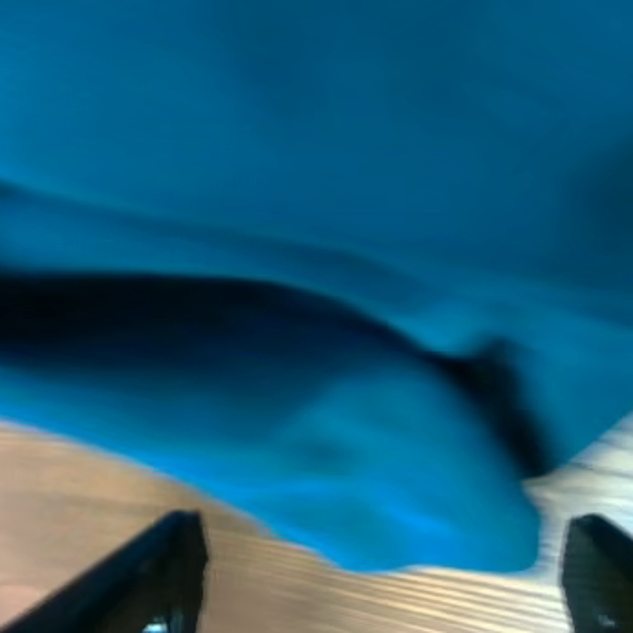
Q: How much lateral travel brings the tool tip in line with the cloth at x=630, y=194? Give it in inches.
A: Probably 2.7 inches to the right.
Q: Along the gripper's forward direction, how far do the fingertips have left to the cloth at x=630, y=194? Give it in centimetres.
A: The cloth at x=630, y=194 is 9.6 centimetres ahead.
